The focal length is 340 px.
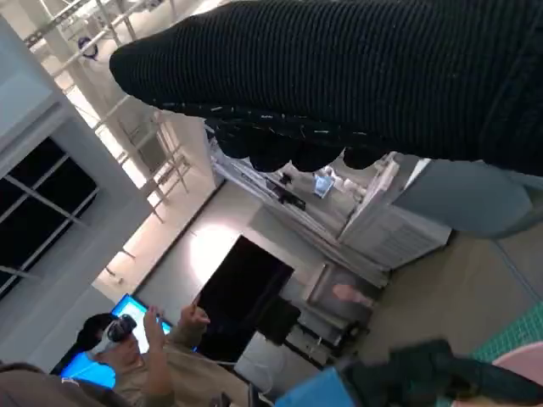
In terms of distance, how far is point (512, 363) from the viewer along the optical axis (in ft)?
1.094

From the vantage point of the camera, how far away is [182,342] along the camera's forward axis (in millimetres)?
1311

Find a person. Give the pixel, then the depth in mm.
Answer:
(128, 357), 1212 mm

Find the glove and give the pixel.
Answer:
[356, 85]
